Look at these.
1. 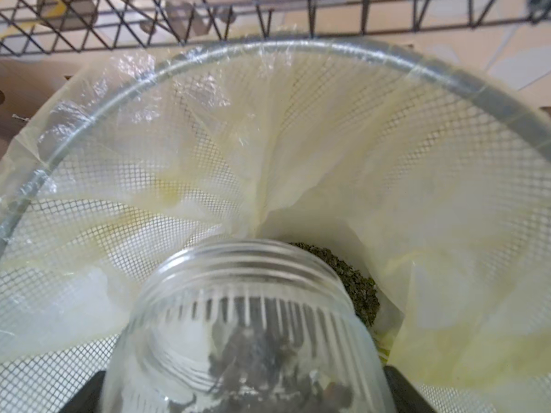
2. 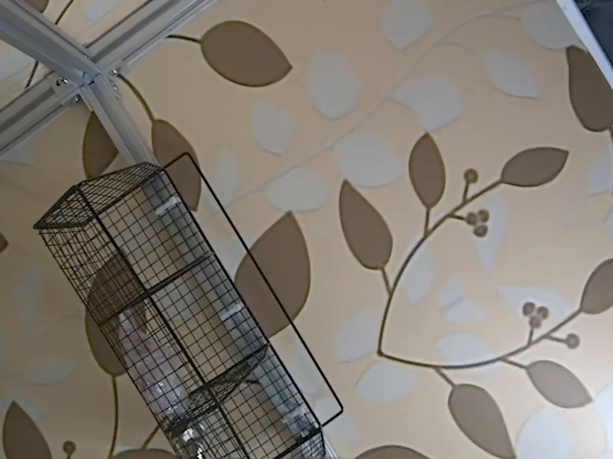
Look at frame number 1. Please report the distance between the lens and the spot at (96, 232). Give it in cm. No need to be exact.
18 centimeters.
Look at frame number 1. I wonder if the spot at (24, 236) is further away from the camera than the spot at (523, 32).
No.
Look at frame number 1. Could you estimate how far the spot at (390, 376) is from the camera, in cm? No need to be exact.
9 centimeters.
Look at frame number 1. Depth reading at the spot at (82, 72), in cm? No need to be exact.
15 centimeters.
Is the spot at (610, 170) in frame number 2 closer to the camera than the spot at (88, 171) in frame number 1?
No.
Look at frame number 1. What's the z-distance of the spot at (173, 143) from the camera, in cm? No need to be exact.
17 centimeters.
